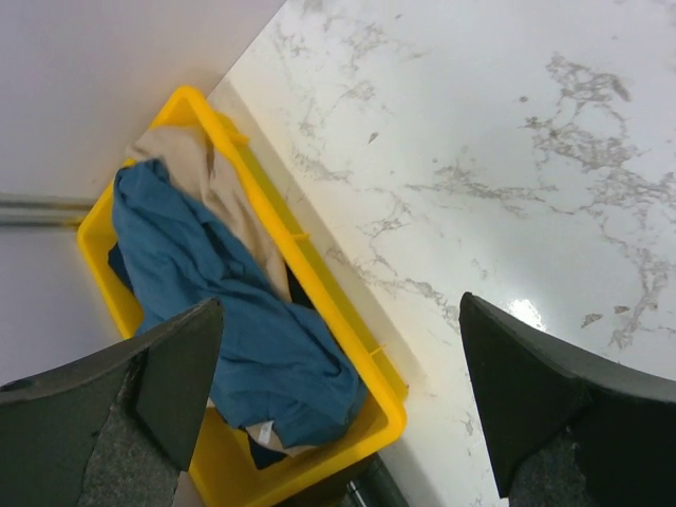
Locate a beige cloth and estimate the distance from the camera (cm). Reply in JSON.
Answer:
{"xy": [202, 170], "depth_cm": 37.3}

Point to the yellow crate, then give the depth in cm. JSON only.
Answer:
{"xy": [390, 415], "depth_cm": 31.2}

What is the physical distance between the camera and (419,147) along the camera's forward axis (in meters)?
0.353

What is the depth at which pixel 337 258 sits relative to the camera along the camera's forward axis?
1.301 feet

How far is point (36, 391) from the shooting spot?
0.227 ft

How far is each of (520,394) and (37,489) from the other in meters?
0.096

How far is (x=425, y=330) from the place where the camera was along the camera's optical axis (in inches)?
14.17

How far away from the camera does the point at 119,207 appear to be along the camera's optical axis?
38.4 centimetres

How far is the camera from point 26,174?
41.6 centimetres

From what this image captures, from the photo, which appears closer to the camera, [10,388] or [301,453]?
[10,388]

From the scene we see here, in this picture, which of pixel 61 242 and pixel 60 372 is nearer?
pixel 60 372

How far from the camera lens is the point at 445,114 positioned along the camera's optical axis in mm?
341

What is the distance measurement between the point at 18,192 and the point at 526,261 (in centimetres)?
50.2

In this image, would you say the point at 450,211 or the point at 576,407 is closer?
the point at 576,407

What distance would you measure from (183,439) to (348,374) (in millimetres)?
222

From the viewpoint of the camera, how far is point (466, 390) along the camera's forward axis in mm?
346

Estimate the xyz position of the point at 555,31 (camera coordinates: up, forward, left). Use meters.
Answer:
(0.164, 0.300, -0.155)

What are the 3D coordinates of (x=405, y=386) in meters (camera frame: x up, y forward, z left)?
(-0.117, 0.370, -0.055)

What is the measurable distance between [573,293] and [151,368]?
30.0 cm
